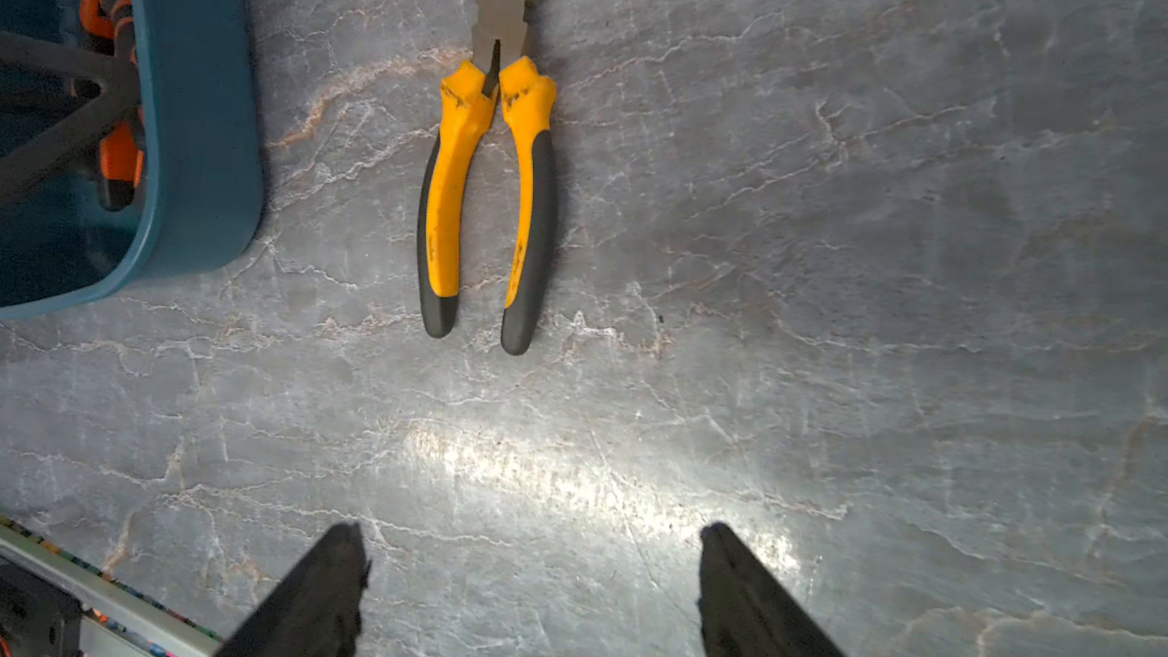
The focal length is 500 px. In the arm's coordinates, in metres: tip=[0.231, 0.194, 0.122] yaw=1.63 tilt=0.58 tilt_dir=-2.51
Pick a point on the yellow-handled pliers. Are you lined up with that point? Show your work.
Yellow-handled pliers: at (454, 166)
Going straight down, the gripper lands at: (620, 411)
Offset right in the picture ≈ -0.067 m
Offset up in the picture ≈ 0.093 m
Picture right, in the arm's axes = (cos(yaw), sin(yaw)) = (cos(1.63), sin(1.63)) = (-0.059, 0.998)
Picture up, in the arm's axes = (-sin(yaw), cos(yaw)) = (-0.998, -0.059)
Move = offset right * picture right + offset up * picture up = -0.067 * (-0.059, 0.998) + 0.093 * (-0.998, -0.059) = (-0.089, -0.072) m
Goal = tip + move = (0.231, 0.194) + (-0.089, -0.072) = (0.142, 0.122) m
Length of the move = sqrt((-0.089)^2 + (-0.072)^2) = 0.114 m
Lined up (within 0.02 m)? 0.114 >= 0.02, so no
